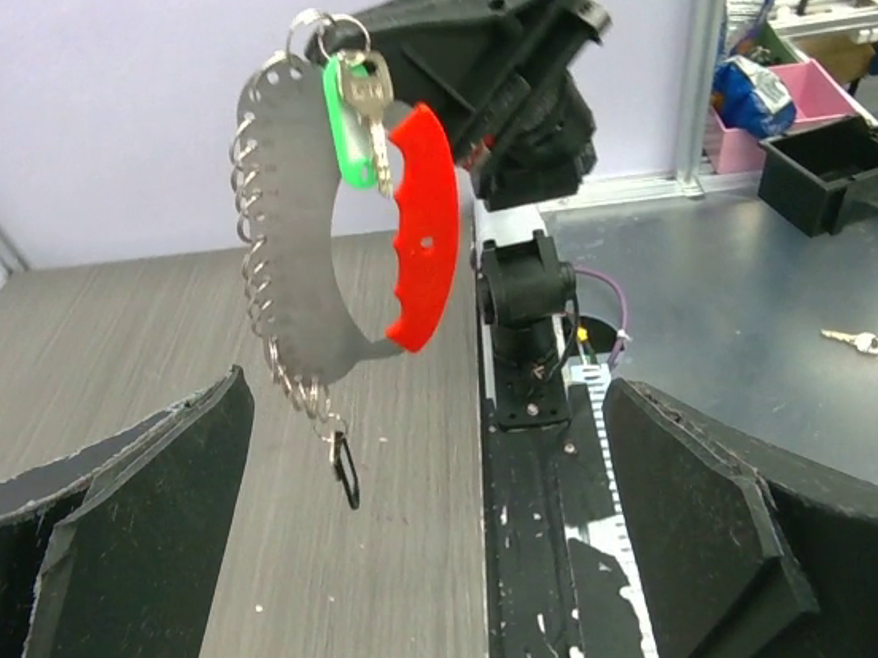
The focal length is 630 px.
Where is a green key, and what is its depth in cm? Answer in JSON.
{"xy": [353, 145], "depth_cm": 22.7}
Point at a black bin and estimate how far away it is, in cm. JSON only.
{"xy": [816, 161], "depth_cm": 77.7}
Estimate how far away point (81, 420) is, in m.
0.69
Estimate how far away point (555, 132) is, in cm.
34.1
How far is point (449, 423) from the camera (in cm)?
62.3
